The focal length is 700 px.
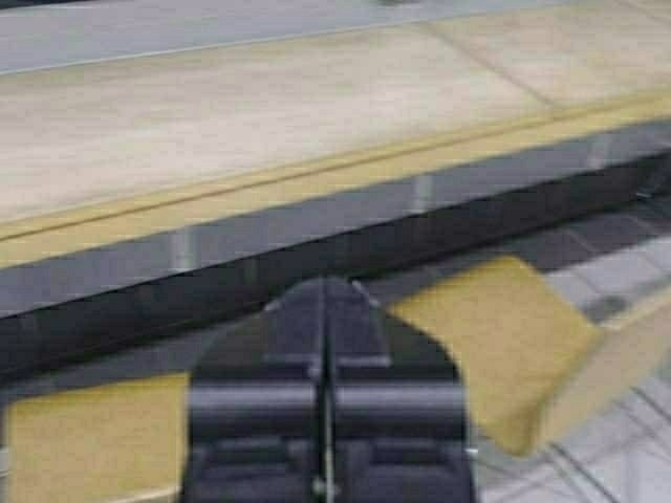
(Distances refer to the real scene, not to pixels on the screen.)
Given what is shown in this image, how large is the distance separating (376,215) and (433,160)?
570mm

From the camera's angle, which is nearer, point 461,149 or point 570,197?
point 461,149

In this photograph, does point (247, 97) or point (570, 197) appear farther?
point (570, 197)

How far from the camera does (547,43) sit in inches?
65.49

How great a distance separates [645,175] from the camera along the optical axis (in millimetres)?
2308

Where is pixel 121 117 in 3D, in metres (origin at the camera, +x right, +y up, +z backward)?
(-0.386, 0.280, -1.263)

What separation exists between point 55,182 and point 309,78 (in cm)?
59.5

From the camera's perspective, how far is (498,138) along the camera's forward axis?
1362 millimetres

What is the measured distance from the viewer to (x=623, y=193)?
2.305 meters

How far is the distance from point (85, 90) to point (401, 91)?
2.042 feet

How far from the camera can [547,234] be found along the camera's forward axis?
2184 millimetres

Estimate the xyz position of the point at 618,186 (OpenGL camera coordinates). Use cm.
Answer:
(92.7, 28.1, -227.0)

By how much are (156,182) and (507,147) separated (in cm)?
68.4

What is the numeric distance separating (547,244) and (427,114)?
936mm

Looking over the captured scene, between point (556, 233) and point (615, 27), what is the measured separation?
2.132ft

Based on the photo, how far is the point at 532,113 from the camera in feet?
4.533

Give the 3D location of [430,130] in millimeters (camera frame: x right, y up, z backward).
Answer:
(181, 267, -1313)

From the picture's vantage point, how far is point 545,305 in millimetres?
1337

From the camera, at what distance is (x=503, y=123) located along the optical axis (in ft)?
4.450

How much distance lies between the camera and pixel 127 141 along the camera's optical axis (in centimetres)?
120.2
